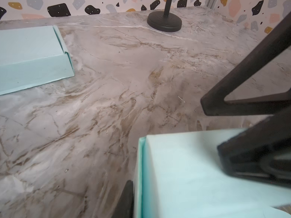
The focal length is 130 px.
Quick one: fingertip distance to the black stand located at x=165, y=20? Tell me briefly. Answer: About 17.7 in.
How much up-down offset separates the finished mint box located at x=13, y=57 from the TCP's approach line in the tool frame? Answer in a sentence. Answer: I'd say 3.1 in up.
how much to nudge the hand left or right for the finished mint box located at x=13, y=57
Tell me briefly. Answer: Just about 7.3 in left.
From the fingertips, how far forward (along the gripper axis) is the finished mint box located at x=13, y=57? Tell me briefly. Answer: 5.7 in along the approach axis.
